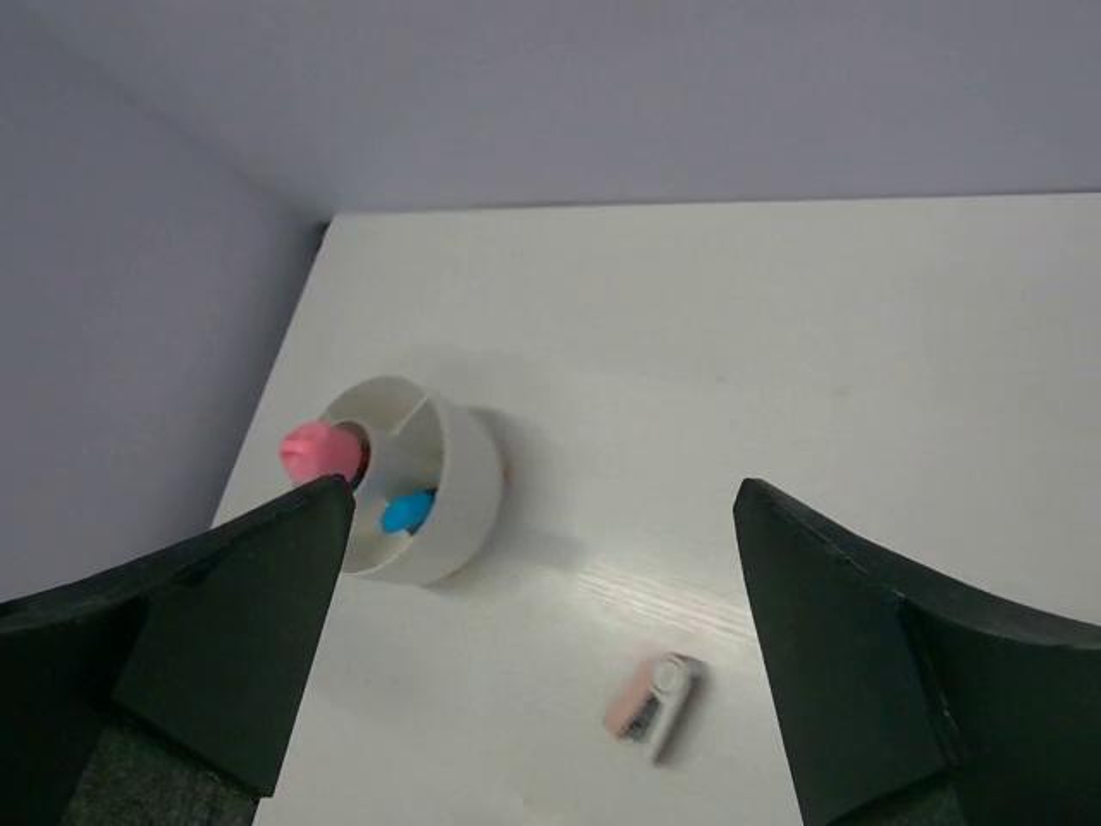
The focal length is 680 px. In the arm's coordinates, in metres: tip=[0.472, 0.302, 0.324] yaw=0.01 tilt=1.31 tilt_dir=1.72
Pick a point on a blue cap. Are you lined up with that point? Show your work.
Blue cap: pixel (406, 511)
Going straight down, the gripper lands at: (808, 619)
Offset right in the picture ≈ -0.213 m
Offset up in the picture ≈ 0.065 m
Picture right, in the arm's axes = (cos(yaw), sin(yaw)) = (cos(0.01), sin(0.01)) = (1.000, 0.010)
Picture up, in the arm's axes = (-sin(yaw), cos(yaw)) = (-0.010, 1.000)
Move = offset right × picture right + offset up × picture up = -0.213 × (1.000, 0.010) + 0.065 × (-0.010, 1.000) = (-0.214, 0.063) m
New position = tip + move = (0.472, 0.302) + (-0.214, 0.063) = (0.258, 0.365) m
Distance to move = √((-0.214)² + 0.063²) = 0.223 m
Lined up (within 0.02 m)? 0.223 ≥ 0.02, so no
